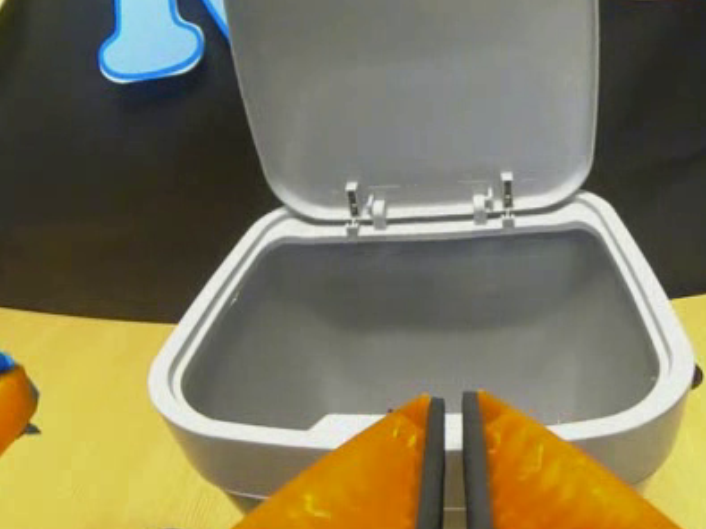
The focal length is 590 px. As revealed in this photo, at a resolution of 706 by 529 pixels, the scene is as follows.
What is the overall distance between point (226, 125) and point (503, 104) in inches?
13.01

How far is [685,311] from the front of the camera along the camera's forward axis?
2.038 ft

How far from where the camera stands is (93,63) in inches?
20.25

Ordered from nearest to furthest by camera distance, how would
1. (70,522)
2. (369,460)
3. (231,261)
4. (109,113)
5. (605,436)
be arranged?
(369,460) < (605,436) < (231,261) < (70,522) < (109,113)

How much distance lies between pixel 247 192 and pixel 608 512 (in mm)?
525

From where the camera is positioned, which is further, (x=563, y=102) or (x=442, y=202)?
(x=442, y=202)

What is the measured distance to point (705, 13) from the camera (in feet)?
1.424

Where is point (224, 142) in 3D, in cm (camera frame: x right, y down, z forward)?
(-12.5, -13.0, 54.3)

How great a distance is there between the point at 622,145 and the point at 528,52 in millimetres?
337

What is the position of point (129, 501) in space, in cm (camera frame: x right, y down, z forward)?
(-20.1, 23.9, 45.0)

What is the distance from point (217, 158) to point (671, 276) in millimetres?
531

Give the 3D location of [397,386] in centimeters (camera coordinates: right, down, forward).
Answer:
(3.1, 10.3, 42.7)

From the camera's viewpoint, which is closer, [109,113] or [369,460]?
[369,460]

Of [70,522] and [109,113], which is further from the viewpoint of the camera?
[109,113]

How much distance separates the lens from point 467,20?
0.243 metres

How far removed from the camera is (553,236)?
0.306 m

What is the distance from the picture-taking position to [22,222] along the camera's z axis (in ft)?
2.162

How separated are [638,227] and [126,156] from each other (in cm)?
55.9

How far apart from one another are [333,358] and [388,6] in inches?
10.32

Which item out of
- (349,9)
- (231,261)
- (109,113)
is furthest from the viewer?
(109,113)

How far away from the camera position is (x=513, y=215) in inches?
12.10

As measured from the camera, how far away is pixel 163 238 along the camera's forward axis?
0.630m

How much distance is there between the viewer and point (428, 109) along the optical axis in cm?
27.9
